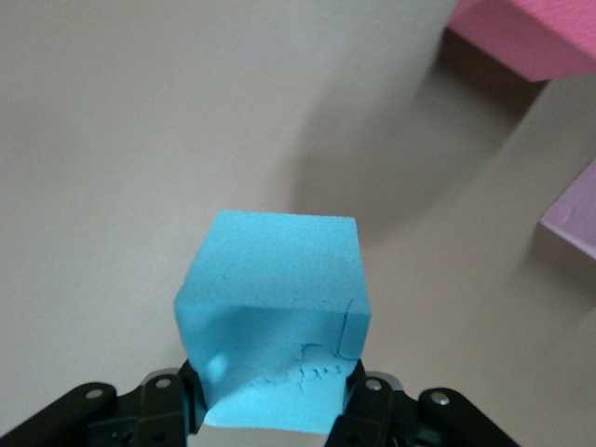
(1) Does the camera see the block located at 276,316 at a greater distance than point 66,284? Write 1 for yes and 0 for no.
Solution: 0
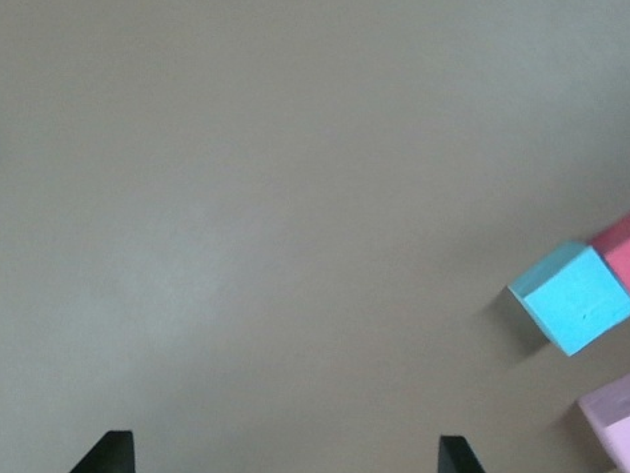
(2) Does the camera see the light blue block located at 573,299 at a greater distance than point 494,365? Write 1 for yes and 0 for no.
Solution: 0
